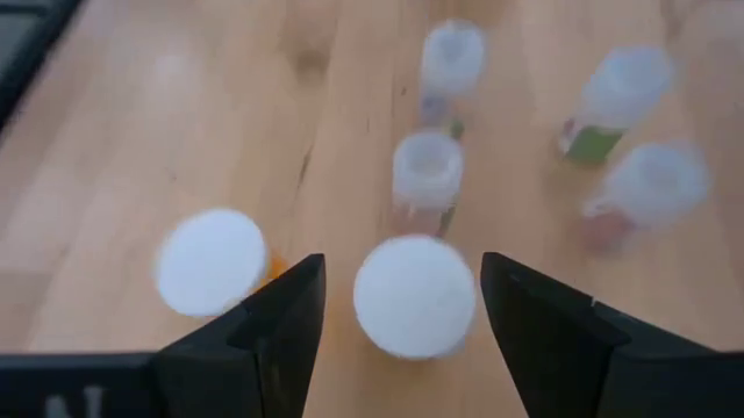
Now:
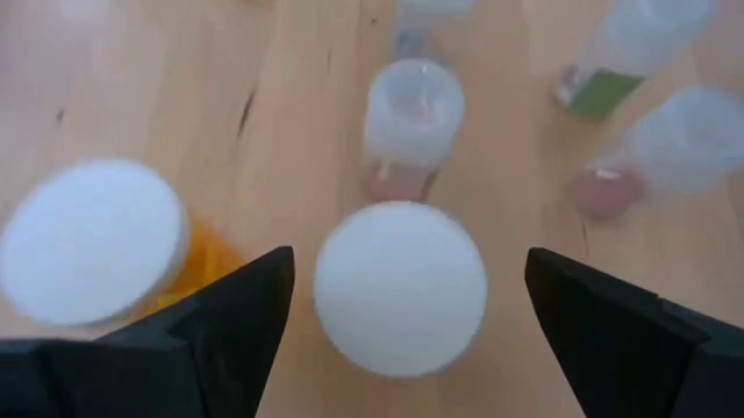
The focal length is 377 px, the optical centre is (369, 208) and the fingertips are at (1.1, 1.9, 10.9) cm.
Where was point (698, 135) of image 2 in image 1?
[658, 181]
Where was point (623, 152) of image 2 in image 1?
[606, 195]
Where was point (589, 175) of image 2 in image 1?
[586, 213]
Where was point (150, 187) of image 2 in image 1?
[248, 227]
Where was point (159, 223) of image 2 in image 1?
[250, 252]
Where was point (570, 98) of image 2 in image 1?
[567, 148]
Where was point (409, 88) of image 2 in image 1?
[424, 153]
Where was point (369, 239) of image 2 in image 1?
[392, 262]
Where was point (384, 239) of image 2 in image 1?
[402, 262]
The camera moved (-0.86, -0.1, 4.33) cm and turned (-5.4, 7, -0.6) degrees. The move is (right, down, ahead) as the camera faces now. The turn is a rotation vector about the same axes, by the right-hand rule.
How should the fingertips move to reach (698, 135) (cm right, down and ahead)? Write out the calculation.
In image 1: (658, 181)
Lens distortion: small
Corrected for the turn = (658, 181) rotated by (5.4, -7, 0.6) degrees = (594, 151)
Parallax in x = 594 − 698 = -104 px
Pixels from centre = 594 − 369 = 225 px
Depth = (focal length × move right − pixels from centre × move ahead) ÷ parallax = (377 × (-0.86) − 225 × 4.33) ÷ (-104) = (-324.22 − 974.25) ÷ (-104) = -1298.47 ÷ (-104) = 12.5 cm
Right of the camera ≈ 11.1 cm
Down from the camera ≈ -2.5 cm
Offset = (right, down, depth) − fingertips = (11.1, -2.5, 12.5) − (1.1, 1.9, 10.9) = (10.0, -4.4, 1.6) cm
Between the fingers? no
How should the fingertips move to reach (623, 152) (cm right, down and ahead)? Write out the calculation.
In image 1: (606, 195)
Lens distortion: small
Corrected for the turn = (606, 195) rotated by (5.4, -7, 0.6) degrees = (548, 163)
Parallax in x = 548 − 623 = -75 px
Pixels from centre = 548 − 369 = 179 px
Depth = (focal length × move right − pixels from centre × move ahead) ÷ parallax = (377 × (-0.86) − 179 × 4.33) ÷ (-75) = (-324.22 − 775.07) ÷ (-75) = -1099.29 ÷ (-75) = 14.7 cm
Right of the camera = (x − centre x) × depth ÷ focal length = (623 − 369) × 14.7 ÷ 377 = 9.9 cm
Down from the camera = (y − centre y) × depth ÷ focal length = (152 − 208) × 14.7 ÷ 377 = -2.2 cm
Offset = (right, down, depth) − fingertips = (9.9, -2.2, 14.7) − (1.1, 1.9, 10.9) = (8.8, -4.1, 3.8) cm
Between the fingers? no
